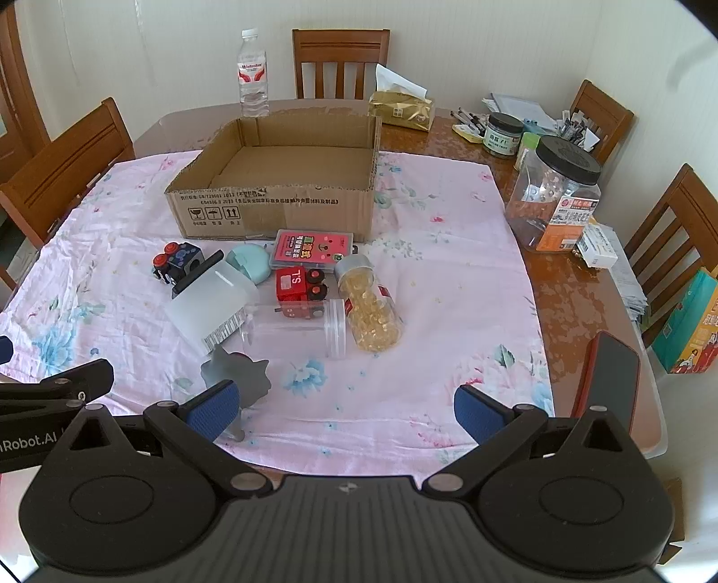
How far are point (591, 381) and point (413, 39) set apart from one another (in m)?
1.382

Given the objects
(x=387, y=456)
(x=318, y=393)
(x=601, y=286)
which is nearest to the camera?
(x=387, y=456)

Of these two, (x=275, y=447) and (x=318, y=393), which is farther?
(x=318, y=393)

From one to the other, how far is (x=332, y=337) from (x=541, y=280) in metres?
0.283

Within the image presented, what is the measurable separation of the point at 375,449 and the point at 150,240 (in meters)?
0.390

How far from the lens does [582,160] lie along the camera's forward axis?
30.7 cm

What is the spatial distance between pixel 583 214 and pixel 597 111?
3.753 ft

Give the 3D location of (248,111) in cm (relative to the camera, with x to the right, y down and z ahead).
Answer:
(-21.1, -41.7, 60.2)

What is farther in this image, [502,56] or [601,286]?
[502,56]

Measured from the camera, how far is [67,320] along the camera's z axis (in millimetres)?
319

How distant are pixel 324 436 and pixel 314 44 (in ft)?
4.532

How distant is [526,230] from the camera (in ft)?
1.307

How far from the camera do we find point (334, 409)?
0.277 meters

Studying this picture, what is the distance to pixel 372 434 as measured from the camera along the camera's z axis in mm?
263

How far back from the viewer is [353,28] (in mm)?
990

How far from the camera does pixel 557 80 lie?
3.373ft

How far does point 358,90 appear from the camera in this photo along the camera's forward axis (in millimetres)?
1186

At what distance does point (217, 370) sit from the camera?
254 mm

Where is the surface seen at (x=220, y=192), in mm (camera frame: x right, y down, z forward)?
(-144, -129, 341)

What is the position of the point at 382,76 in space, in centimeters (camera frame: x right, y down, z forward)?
(7.0, -47.3, 56.1)

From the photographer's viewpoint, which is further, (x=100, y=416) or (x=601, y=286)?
(x=601, y=286)

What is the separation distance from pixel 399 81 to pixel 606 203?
1131mm

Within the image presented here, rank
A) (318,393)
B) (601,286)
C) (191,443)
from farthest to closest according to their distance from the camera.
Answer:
(601,286)
(318,393)
(191,443)
